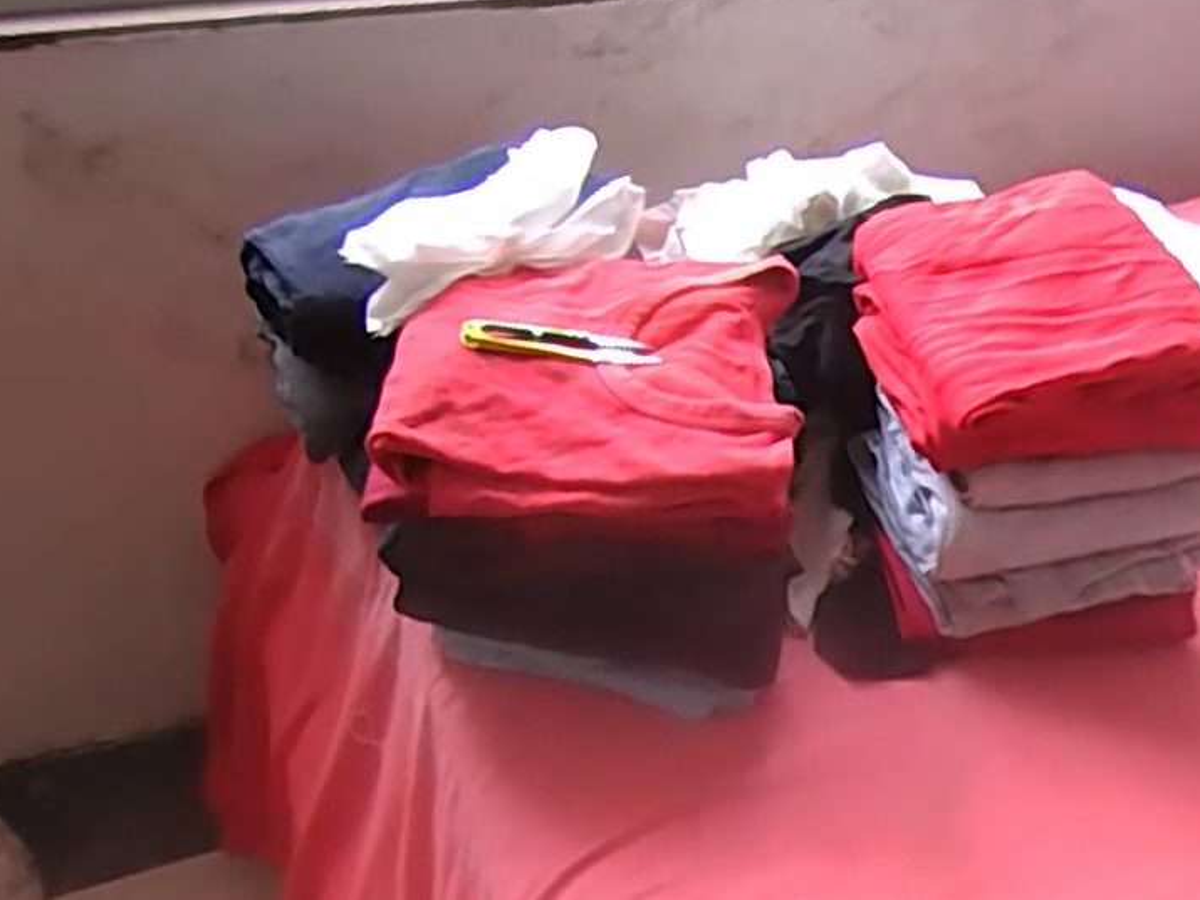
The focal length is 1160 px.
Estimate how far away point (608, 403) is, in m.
0.68
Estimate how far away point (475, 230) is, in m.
0.78
